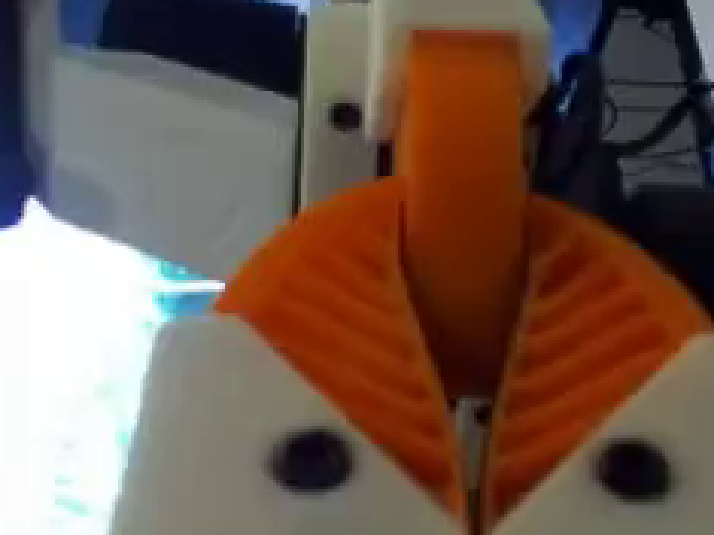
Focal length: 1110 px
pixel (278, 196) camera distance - 0.31 meters.
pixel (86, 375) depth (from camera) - 3.02 meters.
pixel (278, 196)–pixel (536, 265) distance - 0.15 meters.
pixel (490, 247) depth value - 0.17 meters.
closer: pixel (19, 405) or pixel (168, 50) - Pixel (168, 50).
